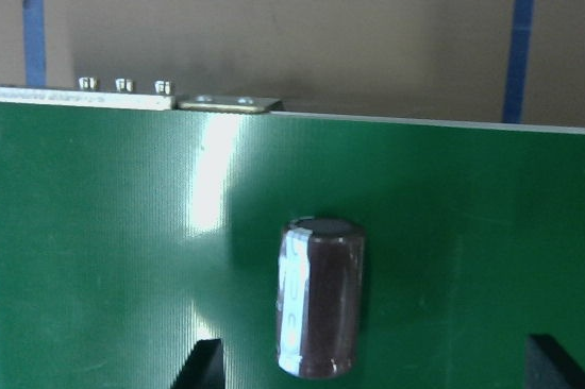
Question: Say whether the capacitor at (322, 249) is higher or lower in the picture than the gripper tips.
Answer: higher

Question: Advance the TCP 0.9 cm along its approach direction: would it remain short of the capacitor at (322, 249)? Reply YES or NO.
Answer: YES

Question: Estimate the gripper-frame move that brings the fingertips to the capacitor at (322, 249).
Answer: left by 0.6 in, up by 1.1 in, forward by 0.9 in

